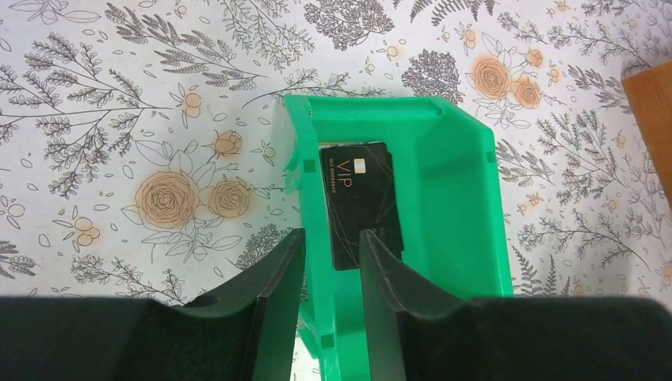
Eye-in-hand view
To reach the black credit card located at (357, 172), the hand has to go right.
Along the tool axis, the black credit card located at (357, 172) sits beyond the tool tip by 9.6 centimetres.
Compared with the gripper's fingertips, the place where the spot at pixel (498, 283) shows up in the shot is lower.
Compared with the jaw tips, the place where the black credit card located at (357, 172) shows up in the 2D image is higher.
